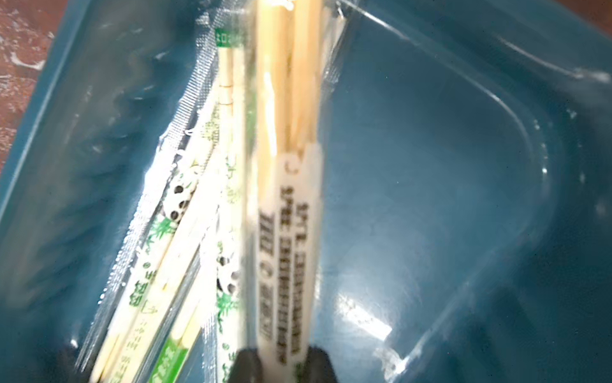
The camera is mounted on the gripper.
Q: What's the range from the camera to the spot at pixel (77, 132)?
A: About 0.130 metres.
Q: So how far away from us is the spot at pixel (350, 228) in this picture?
A: About 0.172 metres.
Q: What is the distance between the camera and the spot at pixel (552, 221)?
A: About 0.150 metres.
Q: Is the gap between the camera and the spot at pixel (223, 186) smaller than 0.09 metres?
A: No.
Q: how far away is the spot at pixel (480, 142) from the camera in this shot
A: About 0.153 metres.
Q: What's the as-the-crow-flies distance from the spot at pixel (552, 221) to the spot at pixel (363, 131)?
A: About 0.067 metres.
Q: Please report the distance between the lens and the spot at pixel (363, 131).
A: About 0.160 metres.
